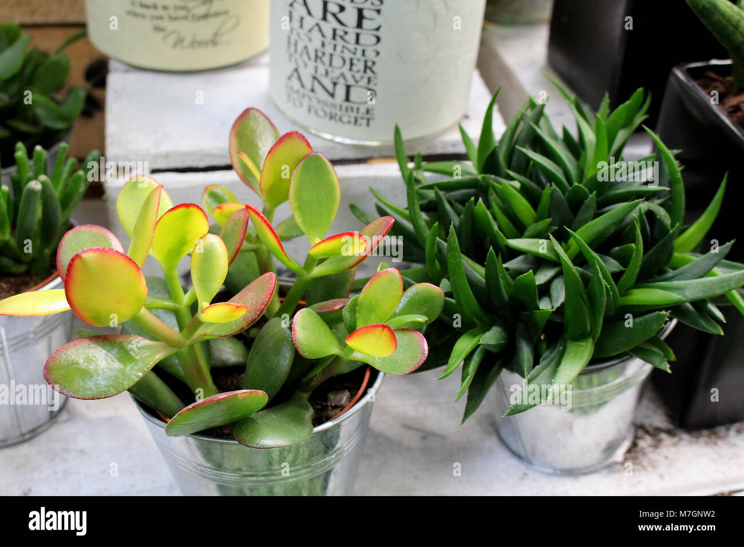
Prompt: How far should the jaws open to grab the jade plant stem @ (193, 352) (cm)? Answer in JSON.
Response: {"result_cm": 1.2}

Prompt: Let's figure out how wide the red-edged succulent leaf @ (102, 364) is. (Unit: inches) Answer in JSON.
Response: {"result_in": 1.0}

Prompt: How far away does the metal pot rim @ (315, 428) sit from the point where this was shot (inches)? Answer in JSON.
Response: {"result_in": 20.1}

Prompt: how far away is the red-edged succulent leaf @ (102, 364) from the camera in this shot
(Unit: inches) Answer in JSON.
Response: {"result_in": 18.5}

